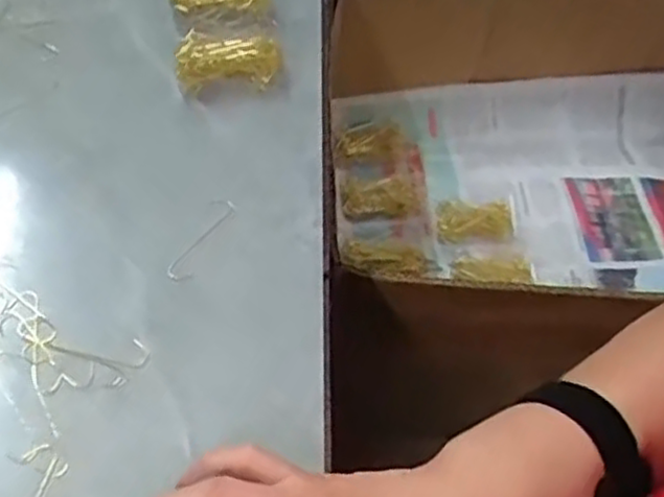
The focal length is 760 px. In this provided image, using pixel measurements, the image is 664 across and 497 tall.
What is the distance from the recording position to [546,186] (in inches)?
31.10

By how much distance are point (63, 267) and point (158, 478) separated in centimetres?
13.4

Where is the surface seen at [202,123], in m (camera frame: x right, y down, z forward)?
(-0.086, -0.082, 0.500)

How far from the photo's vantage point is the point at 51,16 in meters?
0.553

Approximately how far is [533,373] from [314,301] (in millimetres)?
244

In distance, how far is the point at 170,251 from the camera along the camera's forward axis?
0.436 meters

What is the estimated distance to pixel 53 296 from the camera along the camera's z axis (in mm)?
406

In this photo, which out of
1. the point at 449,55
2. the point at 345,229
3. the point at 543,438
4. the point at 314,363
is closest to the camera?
the point at 543,438

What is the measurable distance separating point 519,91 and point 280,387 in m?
0.562

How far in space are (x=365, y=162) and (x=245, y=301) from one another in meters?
0.422

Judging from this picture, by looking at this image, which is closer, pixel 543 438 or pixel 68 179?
pixel 543 438

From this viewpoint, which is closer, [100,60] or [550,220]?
[100,60]

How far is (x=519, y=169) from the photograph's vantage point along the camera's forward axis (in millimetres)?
809

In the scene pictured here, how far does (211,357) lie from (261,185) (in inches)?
4.80

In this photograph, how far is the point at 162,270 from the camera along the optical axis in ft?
1.402

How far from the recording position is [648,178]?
0.822 metres

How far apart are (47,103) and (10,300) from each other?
0.159 m

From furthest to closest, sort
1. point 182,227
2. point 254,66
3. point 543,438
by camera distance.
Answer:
1. point 254,66
2. point 182,227
3. point 543,438

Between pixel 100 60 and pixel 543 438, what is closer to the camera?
pixel 543 438

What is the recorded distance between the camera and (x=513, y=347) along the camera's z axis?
1.862 ft

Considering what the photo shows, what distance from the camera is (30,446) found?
0.355 m

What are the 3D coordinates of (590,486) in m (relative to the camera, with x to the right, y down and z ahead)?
(0.110, 0.102, 0.327)

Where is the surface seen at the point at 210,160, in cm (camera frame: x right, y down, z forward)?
(-7.7, -5.6, 48.0)
